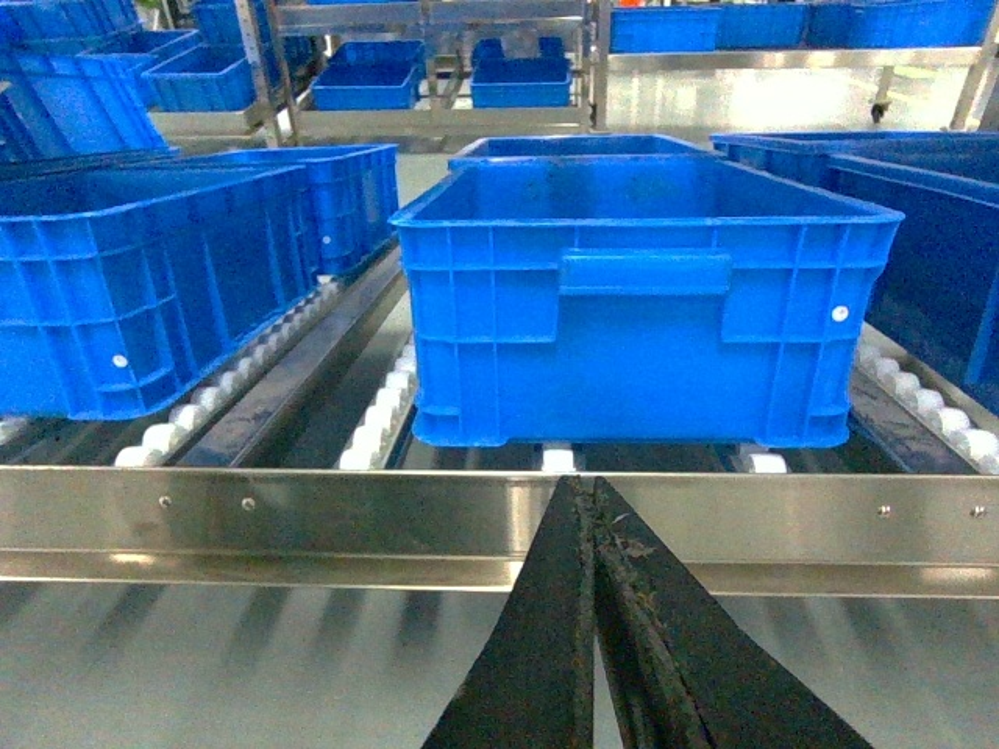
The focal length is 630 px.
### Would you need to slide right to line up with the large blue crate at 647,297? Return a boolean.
true

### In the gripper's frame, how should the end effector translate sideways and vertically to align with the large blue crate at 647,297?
7.2 centimeters to the right, 8.1 centimeters down

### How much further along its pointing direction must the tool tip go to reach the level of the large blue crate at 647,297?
29.9 centimeters

